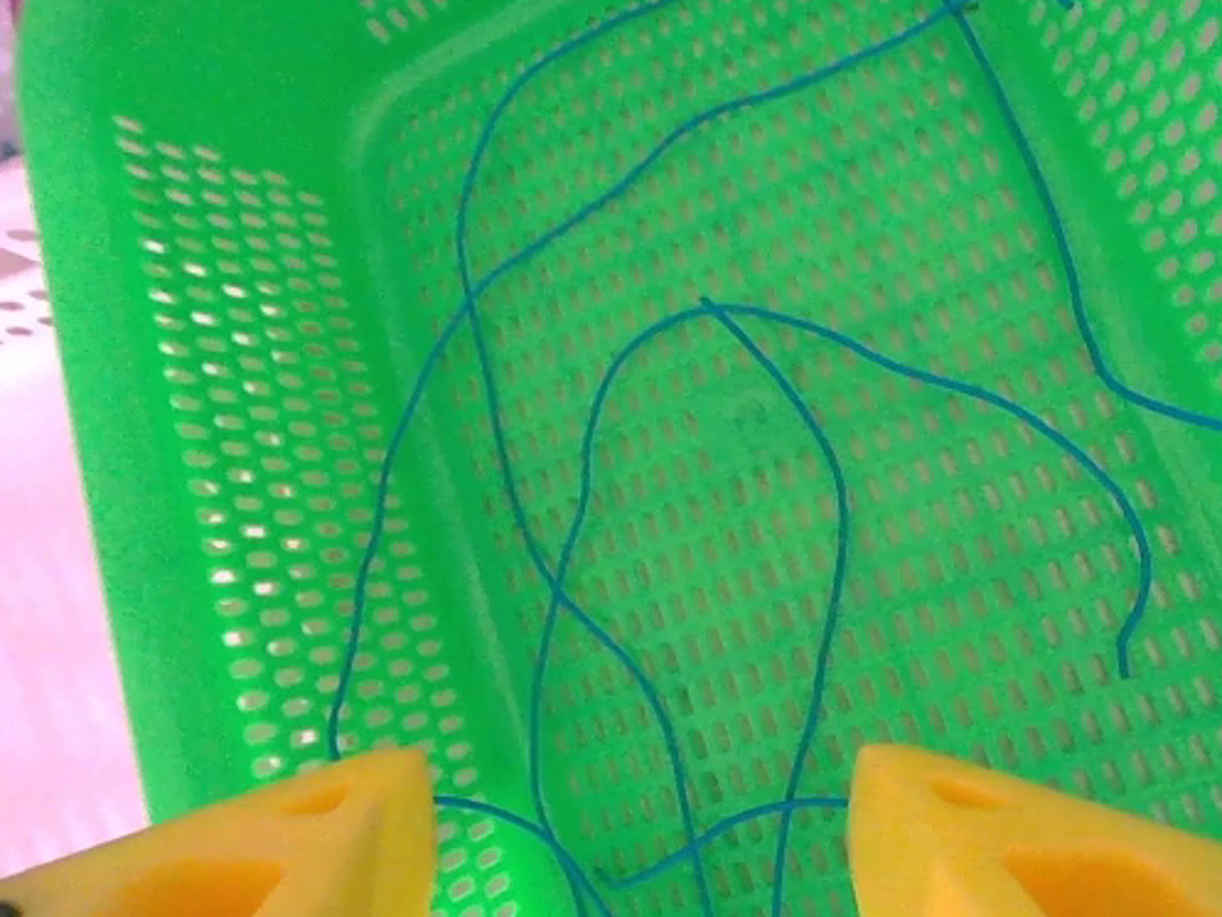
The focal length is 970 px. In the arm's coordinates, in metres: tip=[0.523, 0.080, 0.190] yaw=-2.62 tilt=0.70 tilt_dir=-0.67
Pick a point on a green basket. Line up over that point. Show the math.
Green basket: at (220, 480)
Where the gripper would land: (831, 683)
Error right in the image ~ -0.133 m
Error up in the image ~ 0.050 m
Image right, in the arm's axes = (cos(yaw), sin(yaw)) = (cos(-2.62), sin(-2.62)) = (-0.867, -0.498)
Image up, in the arm's axes = (-sin(yaw), cos(yaw)) = (0.498, -0.867)
Move = error right * image right + error up * image up = -0.133 * (-0.867, -0.498) + 0.050 * (0.498, -0.867) = (0.140, 0.023) m
Goal = tip + move = (0.523, 0.080) + (0.140, 0.023) = (0.663, 0.103) m
Length of the move = sqrt(0.140**2 + 0.023**2) = 0.142 m
Lined up before the move (within 0.02 m)? 0.142 >= 0.02, so no
